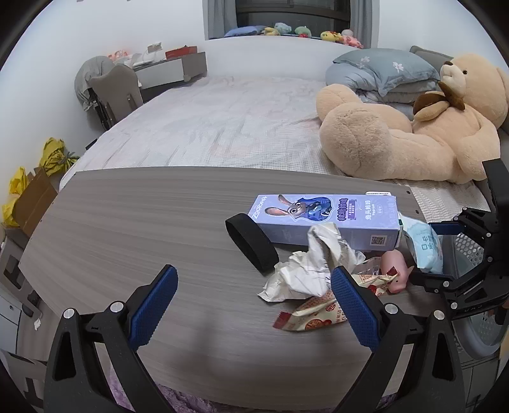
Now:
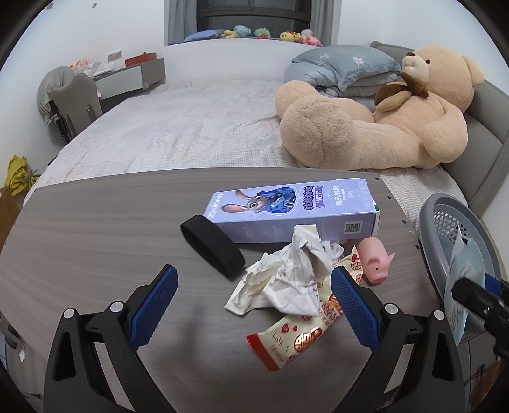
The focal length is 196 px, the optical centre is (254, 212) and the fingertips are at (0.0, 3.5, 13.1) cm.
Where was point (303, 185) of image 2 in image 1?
[338, 197]
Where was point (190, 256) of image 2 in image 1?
[230, 249]
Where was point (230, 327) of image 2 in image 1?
[258, 315]
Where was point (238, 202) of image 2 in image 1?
[280, 206]
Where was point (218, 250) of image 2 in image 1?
[256, 247]
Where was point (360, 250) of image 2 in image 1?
[382, 261]
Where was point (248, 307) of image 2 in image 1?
[276, 299]
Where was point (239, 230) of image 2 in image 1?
[278, 231]
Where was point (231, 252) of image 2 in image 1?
[267, 249]
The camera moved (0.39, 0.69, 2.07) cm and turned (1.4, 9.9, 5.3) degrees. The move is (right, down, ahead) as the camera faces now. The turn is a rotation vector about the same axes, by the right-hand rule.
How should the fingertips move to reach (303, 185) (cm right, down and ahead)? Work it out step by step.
Same point in image 1: (338, 197)
Lens distortion: too large to triangulate
Depth ≈ 16.9 cm
Right of the camera = (x − centre x) × depth ÷ focal length = (303 − 254) × 16.9 ÷ 196 = 4.2 cm
Down from the camera = (y − centre y) × depth ÷ focal length = (185 − 212) × 16.9 ÷ 196 = -2.3 cm
Offset = (right, down, depth) − fingertips = (4.2, -2.3, 16.9) − (0.0, 3.5, 13.1) = (4.2, -5.8, 3.8) cm
Between the fingers? no
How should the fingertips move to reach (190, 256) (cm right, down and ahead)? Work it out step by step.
Same point in image 1: (230, 249)
Lens distortion: small
With the camera's turn undone = (230, 249) rotated by (-1.4, -9.9, -5.3) degrees = (198, 259)
Disparity in x = 198 − 190 = 8 px, too small to triangulate
Depth ≈ 18.0 cm
Right of the camera ≈ -6.3 cm
Down from the camera ≈ 4.2 cm
Offset = (right, down, depth) − fingertips = (-6.3, 4.2, 18.0) − (0.0, 3.5, 13.1) = (-6.3, 0.7, 4.9) cm
Between the fingers? no
